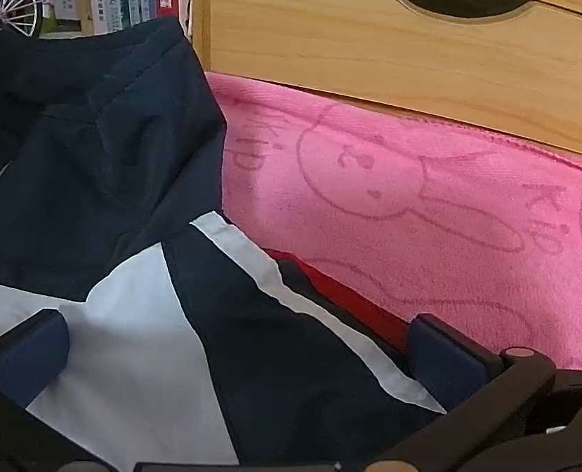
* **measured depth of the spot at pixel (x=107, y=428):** 11.2 centimeters
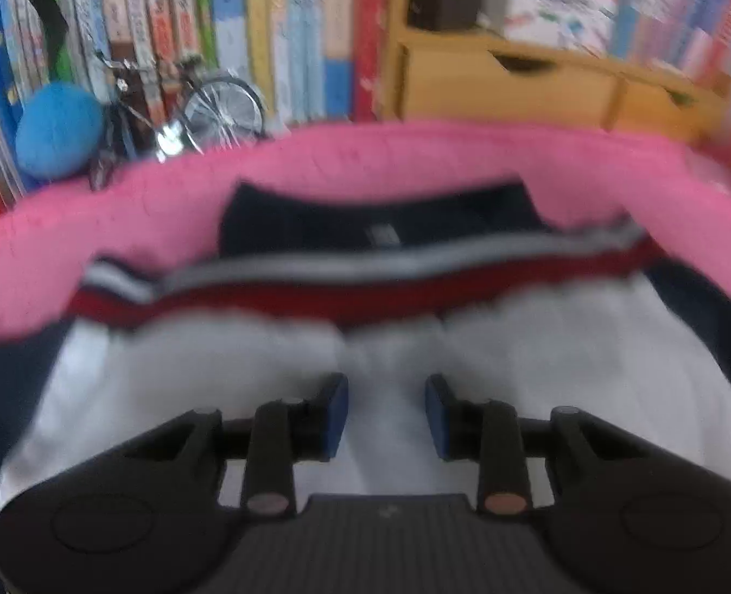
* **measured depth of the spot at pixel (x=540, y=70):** 30.0 centimeters
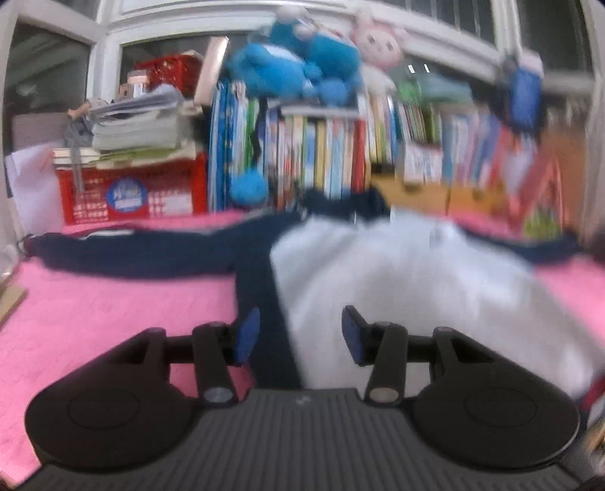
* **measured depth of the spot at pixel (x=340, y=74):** 57.2 centimeters
